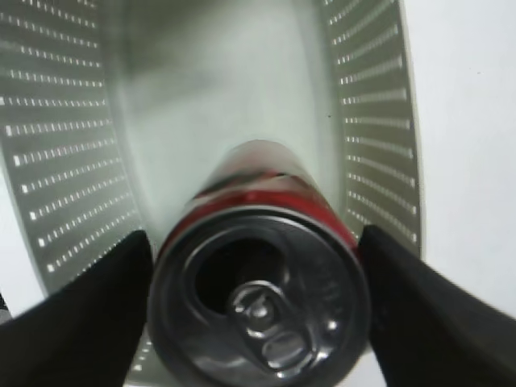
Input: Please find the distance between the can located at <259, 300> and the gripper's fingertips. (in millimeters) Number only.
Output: 28
